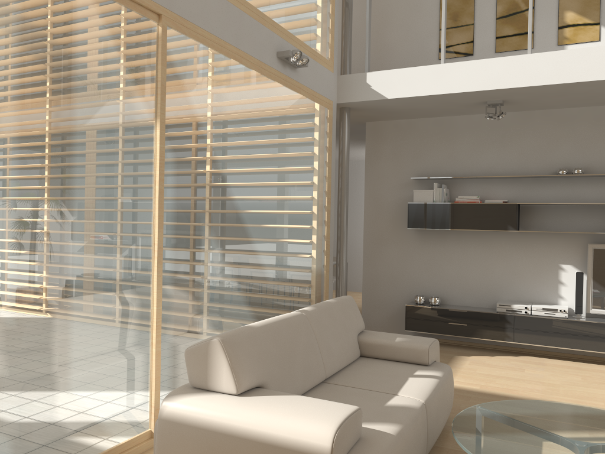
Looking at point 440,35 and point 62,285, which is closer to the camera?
point 62,285

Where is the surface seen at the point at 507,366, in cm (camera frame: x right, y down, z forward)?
(206, 140, 527)

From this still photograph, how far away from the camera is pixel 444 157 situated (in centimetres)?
627

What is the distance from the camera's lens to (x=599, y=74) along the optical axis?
15.1 feet

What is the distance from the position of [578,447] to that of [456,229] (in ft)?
11.9

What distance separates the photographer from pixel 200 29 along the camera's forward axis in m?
3.54

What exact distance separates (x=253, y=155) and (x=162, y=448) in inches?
94.0

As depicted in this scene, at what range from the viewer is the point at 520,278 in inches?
232

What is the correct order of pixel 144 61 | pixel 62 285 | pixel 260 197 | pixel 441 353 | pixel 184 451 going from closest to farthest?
pixel 184 451 → pixel 62 285 → pixel 144 61 → pixel 260 197 → pixel 441 353

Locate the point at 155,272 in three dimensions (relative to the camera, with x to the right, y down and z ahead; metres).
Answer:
(-0.91, 0.28, 3.22)

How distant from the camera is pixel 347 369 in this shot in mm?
3476

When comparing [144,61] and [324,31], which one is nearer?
[144,61]

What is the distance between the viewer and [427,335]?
6347mm

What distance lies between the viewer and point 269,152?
4.42m

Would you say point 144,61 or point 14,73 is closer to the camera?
point 14,73

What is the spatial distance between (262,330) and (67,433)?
112 centimetres

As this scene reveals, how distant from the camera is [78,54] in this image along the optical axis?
269 centimetres

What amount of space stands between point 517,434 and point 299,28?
3.81 metres

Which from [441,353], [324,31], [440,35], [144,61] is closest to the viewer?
[144,61]

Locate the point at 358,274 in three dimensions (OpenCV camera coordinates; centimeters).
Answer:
(116, 98, 1076)

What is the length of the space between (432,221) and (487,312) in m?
1.17

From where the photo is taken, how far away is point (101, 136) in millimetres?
2837

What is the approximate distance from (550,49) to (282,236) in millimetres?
3710
